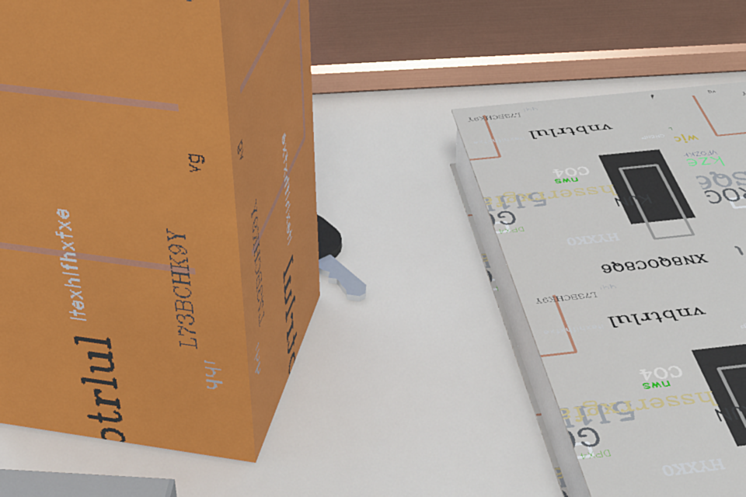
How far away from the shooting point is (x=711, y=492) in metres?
0.372

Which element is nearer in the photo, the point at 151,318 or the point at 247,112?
the point at 247,112

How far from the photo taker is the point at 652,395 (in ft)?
1.309

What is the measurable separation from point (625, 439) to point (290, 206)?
10.7 cm

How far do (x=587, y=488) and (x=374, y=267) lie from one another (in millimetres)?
122

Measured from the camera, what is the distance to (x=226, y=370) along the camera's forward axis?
393mm

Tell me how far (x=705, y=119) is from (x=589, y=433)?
152 millimetres

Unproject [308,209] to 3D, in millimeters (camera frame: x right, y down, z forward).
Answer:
(-18, -11, 436)

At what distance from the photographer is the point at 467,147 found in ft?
1.604

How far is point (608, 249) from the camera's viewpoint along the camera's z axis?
44.7 cm

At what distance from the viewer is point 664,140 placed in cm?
49.1

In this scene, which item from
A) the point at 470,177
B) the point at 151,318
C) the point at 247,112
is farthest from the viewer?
the point at 470,177

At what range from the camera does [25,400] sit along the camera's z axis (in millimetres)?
416

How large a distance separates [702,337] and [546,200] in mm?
73

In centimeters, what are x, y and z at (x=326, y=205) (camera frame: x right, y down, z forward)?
(-1.5, -1.4, 50.4)

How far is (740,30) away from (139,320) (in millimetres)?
280

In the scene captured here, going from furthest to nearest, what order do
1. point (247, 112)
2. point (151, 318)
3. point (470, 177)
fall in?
point (470, 177) > point (151, 318) > point (247, 112)

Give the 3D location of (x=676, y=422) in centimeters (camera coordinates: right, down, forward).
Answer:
(7.7, 4.4, 39.1)

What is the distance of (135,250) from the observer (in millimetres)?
374

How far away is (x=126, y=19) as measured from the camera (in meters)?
0.334

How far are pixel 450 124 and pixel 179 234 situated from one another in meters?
0.191

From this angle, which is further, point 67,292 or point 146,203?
point 67,292
